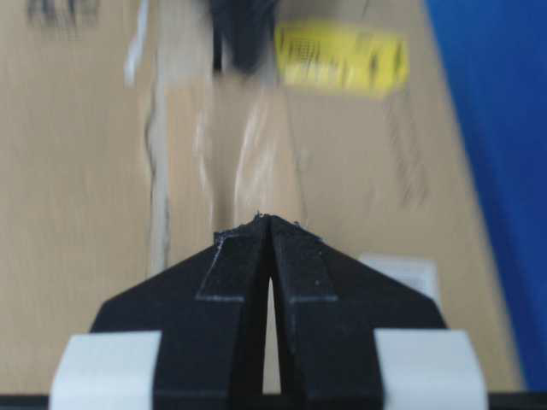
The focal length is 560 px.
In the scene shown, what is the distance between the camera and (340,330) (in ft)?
0.283

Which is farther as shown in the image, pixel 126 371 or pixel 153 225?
pixel 153 225

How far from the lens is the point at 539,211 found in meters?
0.376

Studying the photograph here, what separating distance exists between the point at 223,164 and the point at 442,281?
0.096 metres

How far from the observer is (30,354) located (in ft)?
0.577

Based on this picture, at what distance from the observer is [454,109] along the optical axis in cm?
40.9

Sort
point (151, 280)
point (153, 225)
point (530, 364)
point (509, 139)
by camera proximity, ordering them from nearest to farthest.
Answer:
point (151, 280)
point (153, 225)
point (530, 364)
point (509, 139)

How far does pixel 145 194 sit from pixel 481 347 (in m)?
0.135

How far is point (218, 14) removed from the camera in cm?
23.7

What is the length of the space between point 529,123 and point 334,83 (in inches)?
9.17

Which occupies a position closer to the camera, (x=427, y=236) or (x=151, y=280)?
(x=151, y=280)

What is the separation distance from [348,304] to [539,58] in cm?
42.9

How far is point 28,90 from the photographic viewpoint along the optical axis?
0.223 metres

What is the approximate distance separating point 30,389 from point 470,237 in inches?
6.65

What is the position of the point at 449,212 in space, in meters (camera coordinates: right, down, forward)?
(0.073, 0.000, 0.227)

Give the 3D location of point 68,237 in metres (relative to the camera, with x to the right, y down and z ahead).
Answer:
(-0.071, 0.009, 0.196)

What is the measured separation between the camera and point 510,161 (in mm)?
393

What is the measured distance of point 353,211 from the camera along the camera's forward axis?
0.220 m

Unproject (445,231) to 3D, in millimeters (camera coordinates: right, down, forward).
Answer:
(70, 8, 223)

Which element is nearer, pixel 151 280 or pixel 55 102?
pixel 151 280

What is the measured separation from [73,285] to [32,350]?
0.079 ft

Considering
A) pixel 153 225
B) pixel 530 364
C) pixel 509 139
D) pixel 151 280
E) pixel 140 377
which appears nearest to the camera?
pixel 140 377

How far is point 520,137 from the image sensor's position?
1.328 feet
